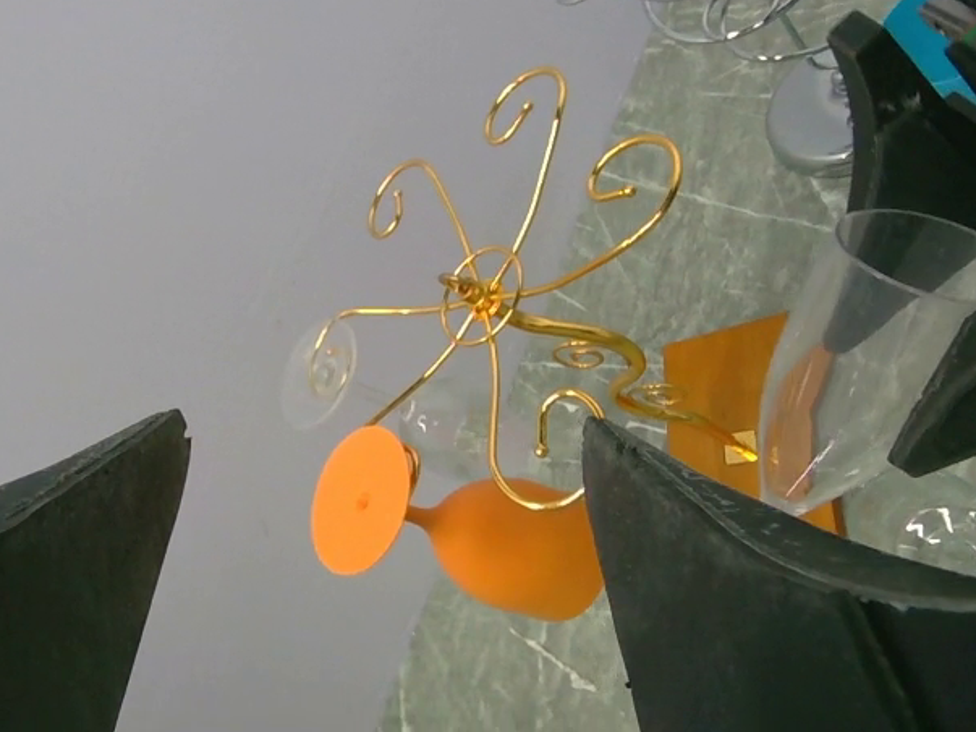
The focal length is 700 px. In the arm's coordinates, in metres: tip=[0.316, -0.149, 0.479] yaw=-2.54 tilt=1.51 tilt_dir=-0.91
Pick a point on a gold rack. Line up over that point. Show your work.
Gold rack: at (479, 297)
Where the gripper would land: (970, 686)
Error right in the picture ≈ -0.085 m
Error up in the picture ≈ 0.162 m
Picture right, in the arm's axes = (cos(yaw), sin(yaw)) = (cos(-2.54), sin(-2.54)) = (-0.824, -0.566)
Picture up, in the arm's axes = (-sin(yaw), cos(yaw)) = (0.566, -0.824)
Move = error right * picture right + error up * picture up = -0.085 * (-0.824, -0.566) + 0.162 * (0.566, -0.824) = (0.162, -0.085) m
Target = tip + move = (0.316, -0.149) + (0.162, -0.085) = (0.478, -0.234) m
Length of the move = sqrt(0.162^2 + (-0.085)^2) = 0.183 m
Lined up before moving (within 0.02 m)? 0.183 >= 0.02, so no
